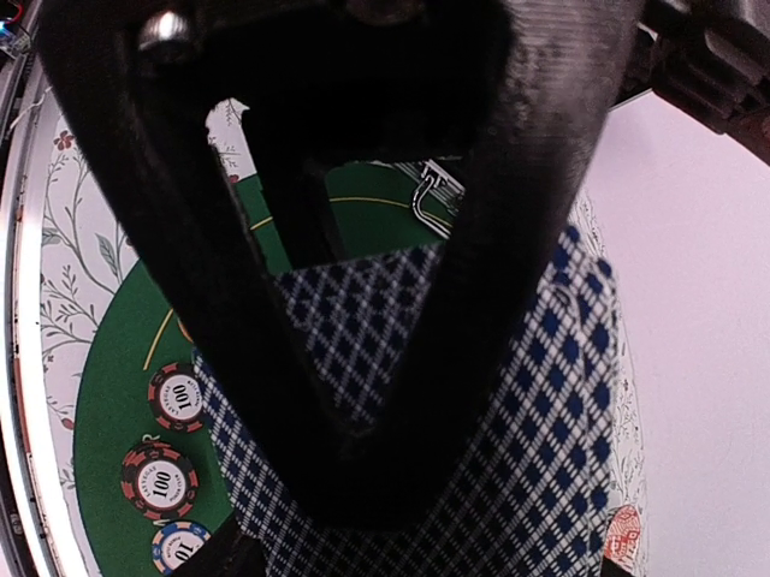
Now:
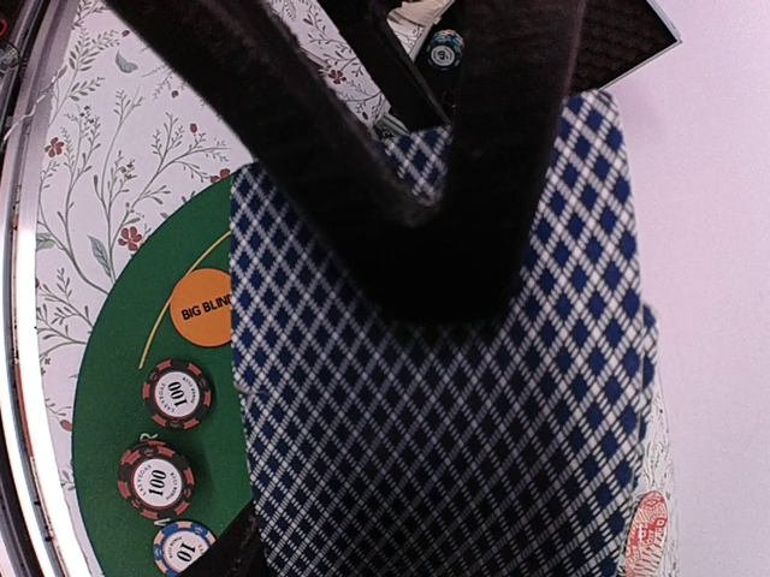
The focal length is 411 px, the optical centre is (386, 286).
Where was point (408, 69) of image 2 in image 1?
moved
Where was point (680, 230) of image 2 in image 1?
[664, 255]
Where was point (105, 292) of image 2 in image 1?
[111, 292]
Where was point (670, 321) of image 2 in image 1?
[650, 342]
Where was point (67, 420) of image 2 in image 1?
[69, 418]
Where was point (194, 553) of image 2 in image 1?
[191, 553]
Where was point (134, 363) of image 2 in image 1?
[138, 364]
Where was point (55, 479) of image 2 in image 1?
[55, 477]
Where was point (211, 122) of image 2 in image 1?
[221, 125]
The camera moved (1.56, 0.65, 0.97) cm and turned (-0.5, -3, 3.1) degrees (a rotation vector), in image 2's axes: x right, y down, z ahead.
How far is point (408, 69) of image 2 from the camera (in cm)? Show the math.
In image 1: it moved, so can't triangulate
Depth ~ 9.8 cm
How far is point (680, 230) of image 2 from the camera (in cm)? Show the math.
In image 1: (664, 255)
Lens distortion: too large to triangulate
Depth ~ 49.0 cm
